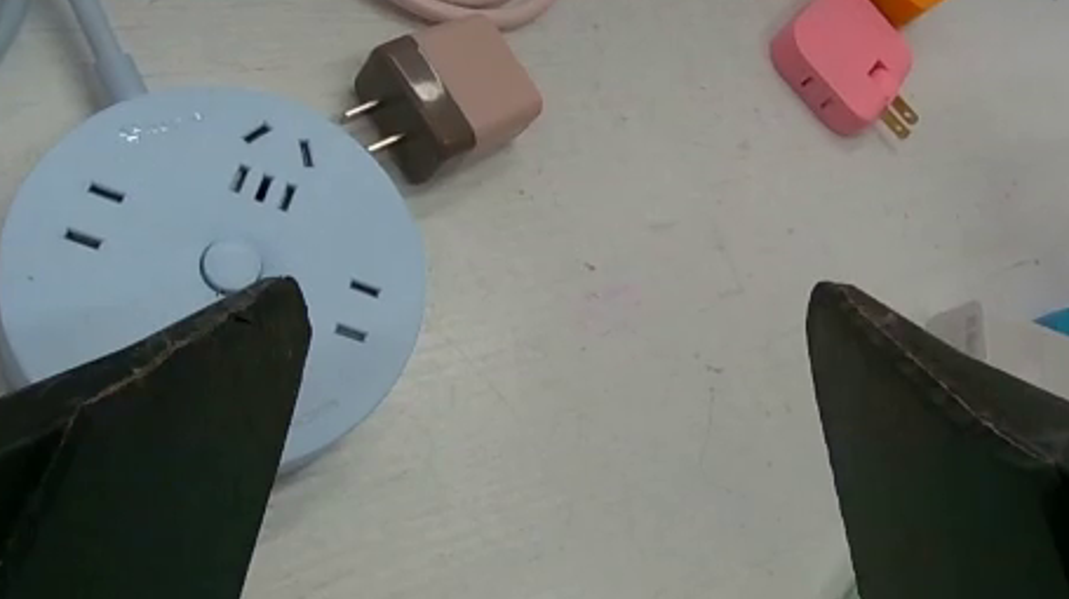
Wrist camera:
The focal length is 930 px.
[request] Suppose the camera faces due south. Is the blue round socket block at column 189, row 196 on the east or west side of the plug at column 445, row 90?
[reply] east
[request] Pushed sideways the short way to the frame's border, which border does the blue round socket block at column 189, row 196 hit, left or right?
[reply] left
